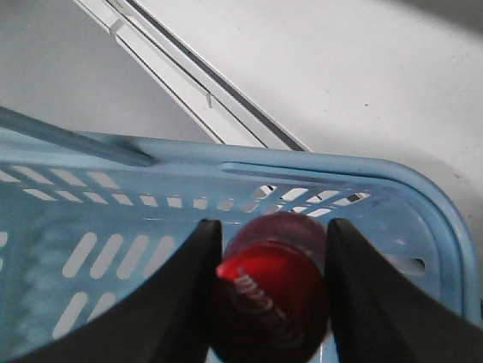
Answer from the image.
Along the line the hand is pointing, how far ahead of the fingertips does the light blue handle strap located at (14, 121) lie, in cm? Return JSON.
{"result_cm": 4.5}
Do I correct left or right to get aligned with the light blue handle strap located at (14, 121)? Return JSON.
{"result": "left"}
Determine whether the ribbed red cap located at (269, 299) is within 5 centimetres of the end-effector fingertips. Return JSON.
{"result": true}
